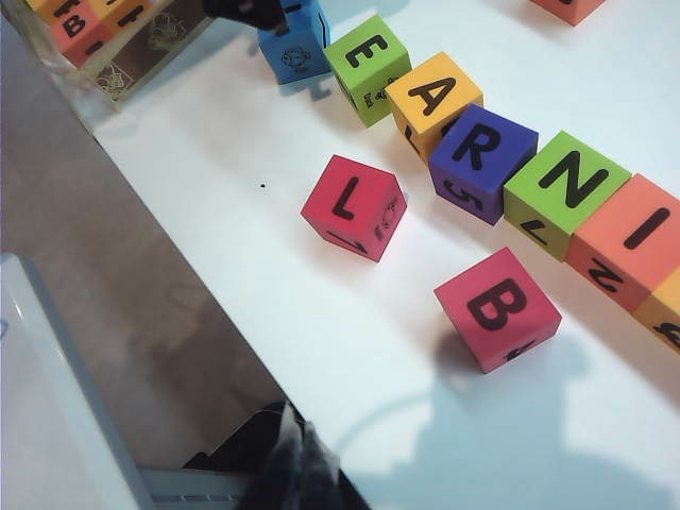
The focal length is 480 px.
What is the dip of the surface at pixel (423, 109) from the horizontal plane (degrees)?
about 1°
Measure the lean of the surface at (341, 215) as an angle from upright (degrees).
about 89°
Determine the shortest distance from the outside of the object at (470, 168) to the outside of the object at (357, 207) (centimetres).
about 2 cm
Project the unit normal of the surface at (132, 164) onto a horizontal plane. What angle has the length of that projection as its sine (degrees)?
about 0°
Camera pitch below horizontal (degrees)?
about 63°
